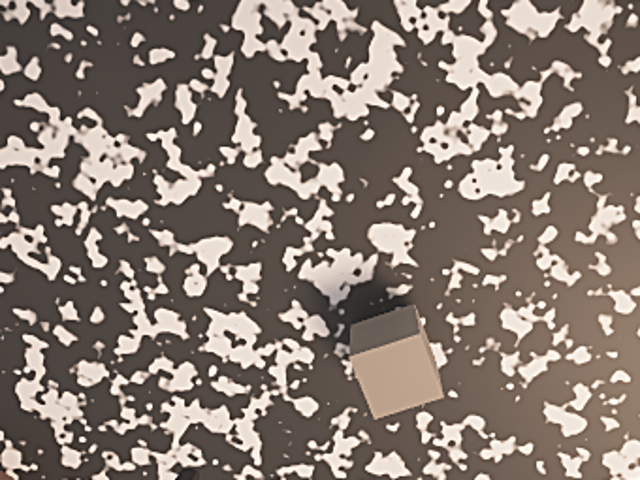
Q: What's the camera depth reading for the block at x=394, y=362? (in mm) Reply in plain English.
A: Around 216 mm.
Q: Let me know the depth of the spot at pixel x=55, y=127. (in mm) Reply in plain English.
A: Around 227 mm.
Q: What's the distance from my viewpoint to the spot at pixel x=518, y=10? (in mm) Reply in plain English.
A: About 204 mm.
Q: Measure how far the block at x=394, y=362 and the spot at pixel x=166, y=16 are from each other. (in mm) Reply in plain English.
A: I'd say 138 mm.
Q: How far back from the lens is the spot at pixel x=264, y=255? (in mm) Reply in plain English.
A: Estimated at 235 mm.
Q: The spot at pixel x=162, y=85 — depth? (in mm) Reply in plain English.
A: Around 220 mm.
